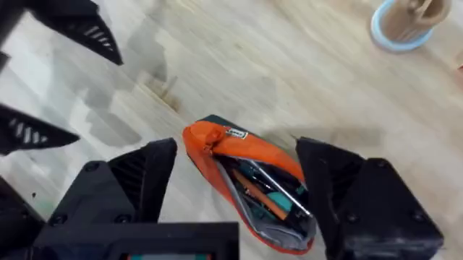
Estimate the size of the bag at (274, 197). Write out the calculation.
Real span: about 22.7 cm
Edges: (207, 117), (312, 242)
Span in pixels = sqrt((312 - 207)^2 + (242 - 117)^2) = 163 px
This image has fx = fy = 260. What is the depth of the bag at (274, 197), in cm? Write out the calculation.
Depth = focal length * real span / span in pixels = 260 * 22.7 / 163 = 36.2 cm
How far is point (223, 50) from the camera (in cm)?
42.5
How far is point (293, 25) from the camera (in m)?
0.414
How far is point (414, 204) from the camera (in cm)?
11.2
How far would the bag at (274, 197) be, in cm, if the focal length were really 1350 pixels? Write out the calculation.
Depth = focal length * real span / span in pixels = 1350 * 22.7 / 163 = 188.0 cm
